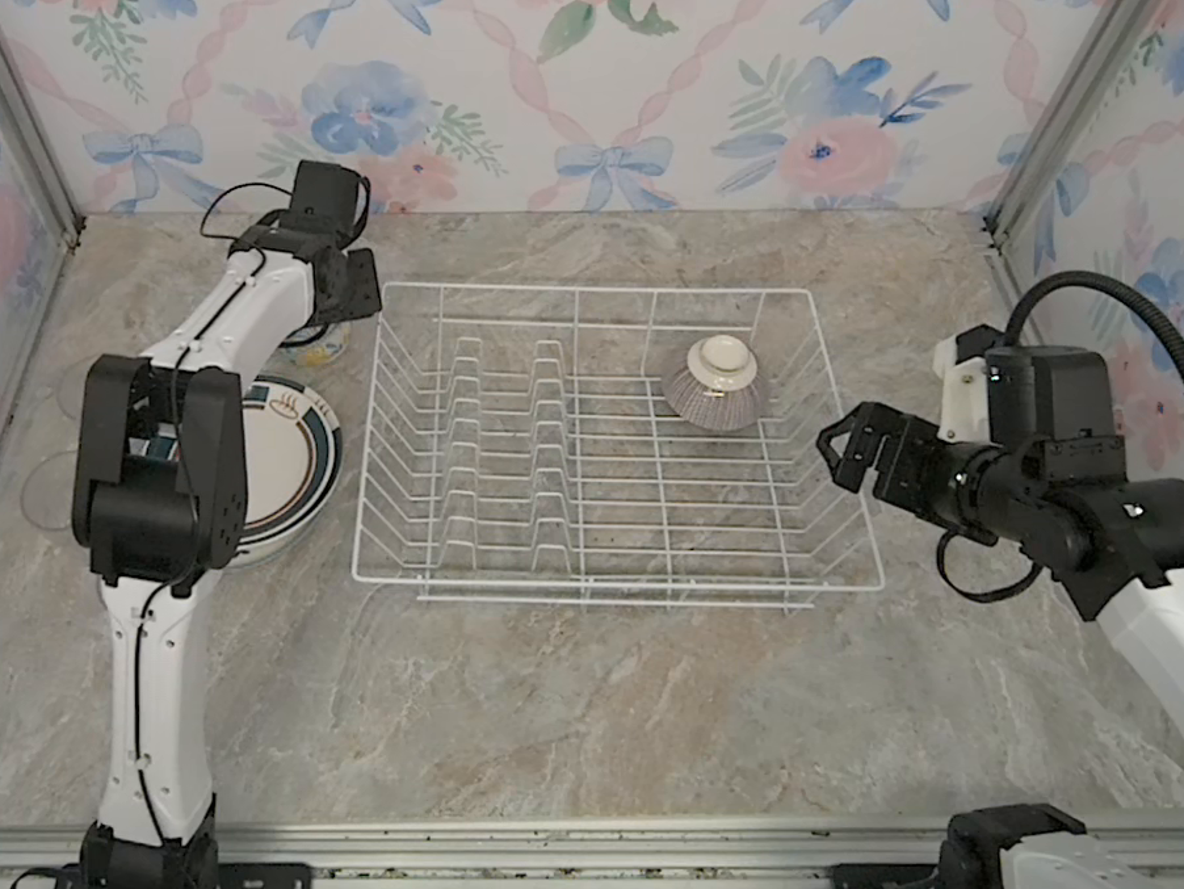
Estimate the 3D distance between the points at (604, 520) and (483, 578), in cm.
13.5
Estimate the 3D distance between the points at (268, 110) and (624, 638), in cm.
69.6
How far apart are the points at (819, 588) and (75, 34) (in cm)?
94.7
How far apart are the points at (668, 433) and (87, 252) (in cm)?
72.8
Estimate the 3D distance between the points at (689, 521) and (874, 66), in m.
0.551
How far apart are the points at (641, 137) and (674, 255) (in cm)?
14.8
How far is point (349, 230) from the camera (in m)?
0.878
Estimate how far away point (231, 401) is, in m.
0.586
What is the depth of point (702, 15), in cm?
104.4
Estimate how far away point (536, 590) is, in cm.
92.5
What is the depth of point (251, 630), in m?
0.902
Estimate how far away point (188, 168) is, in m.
1.207
